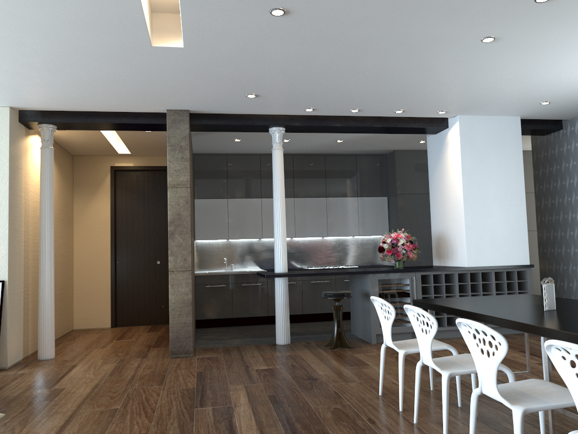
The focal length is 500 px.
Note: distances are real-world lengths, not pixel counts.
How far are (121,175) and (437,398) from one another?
22.3 feet

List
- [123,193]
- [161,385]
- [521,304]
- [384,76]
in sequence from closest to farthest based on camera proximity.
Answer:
[521,304]
[161,385]
[384,76]
[123,193]

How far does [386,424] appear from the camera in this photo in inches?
136

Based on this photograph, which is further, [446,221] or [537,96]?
[446,221]

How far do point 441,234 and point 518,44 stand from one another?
11.1 ft

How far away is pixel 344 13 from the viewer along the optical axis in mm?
3803

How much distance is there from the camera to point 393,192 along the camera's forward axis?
9.16m

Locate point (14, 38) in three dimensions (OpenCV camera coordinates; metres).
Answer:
(-2.22, -1.44, 4.04)

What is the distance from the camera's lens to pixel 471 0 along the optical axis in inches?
144

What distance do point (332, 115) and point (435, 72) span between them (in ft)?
6.29

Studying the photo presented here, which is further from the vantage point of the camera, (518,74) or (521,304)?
(518,74)

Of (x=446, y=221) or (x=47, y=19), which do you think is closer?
(x=47, y=19)

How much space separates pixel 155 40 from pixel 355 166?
560 centimetres

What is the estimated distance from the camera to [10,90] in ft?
17.3

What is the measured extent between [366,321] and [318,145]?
3249mm

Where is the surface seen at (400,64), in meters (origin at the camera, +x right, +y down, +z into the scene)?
(1.08, -1.49, 4.87)

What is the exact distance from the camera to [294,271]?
6978 millimetres

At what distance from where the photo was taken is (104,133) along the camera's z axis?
740 cm

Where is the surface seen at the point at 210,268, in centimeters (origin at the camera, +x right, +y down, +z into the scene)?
(-143, 93, 909)

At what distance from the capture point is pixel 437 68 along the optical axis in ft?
16.5

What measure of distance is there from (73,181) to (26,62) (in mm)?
4408

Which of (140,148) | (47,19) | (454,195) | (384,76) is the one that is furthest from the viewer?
(140,148)

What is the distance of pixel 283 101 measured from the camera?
596 centimetres
